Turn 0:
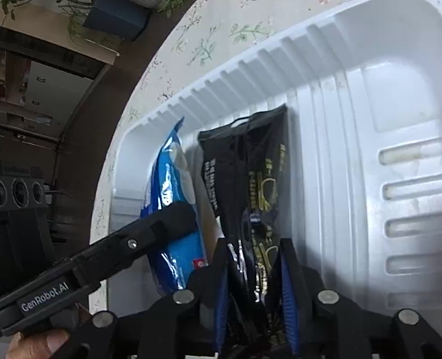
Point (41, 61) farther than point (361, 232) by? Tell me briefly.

94.3 inches more distance.

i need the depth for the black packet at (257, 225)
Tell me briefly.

Maybe 4.2 inches.

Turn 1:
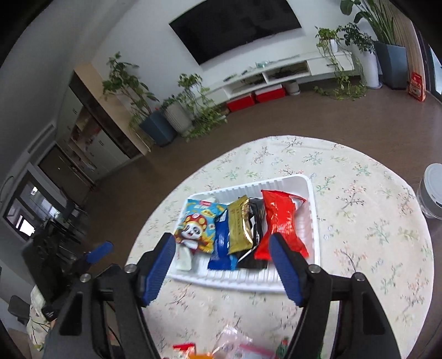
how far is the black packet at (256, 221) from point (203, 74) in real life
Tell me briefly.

roughly 88.6 inches

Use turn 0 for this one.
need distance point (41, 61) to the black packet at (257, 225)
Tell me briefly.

Close to 140.6 inches.

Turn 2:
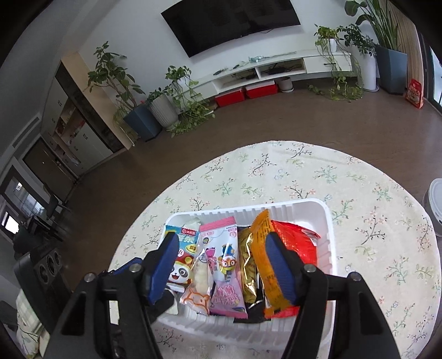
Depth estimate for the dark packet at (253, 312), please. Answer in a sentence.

That's 6.2 inches.

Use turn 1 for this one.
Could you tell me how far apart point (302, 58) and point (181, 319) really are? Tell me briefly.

Roughly 82.1 inches.

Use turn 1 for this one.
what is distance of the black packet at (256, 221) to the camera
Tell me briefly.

Roughly 10.1 inches from the viewpoint.

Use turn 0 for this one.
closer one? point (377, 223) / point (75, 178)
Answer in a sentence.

It's point (377, 223).

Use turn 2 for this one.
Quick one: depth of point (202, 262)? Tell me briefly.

Depth: 7.4 inches.

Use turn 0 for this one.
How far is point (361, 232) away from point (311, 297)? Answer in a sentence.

They're about 1.8 inches apart.

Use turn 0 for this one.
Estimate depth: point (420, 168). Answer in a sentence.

It's 3.5 inches away.

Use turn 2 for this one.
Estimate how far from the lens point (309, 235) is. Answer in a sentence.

I'd estimate 7.4 inches.

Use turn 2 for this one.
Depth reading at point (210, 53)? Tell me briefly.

Roughly 58.8 inches.

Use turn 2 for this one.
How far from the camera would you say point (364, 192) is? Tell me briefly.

About 8.0 inches.

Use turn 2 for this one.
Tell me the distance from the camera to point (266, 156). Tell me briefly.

Roughly 13.3 inches from the viewpoint.

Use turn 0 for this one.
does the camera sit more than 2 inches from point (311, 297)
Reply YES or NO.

YES

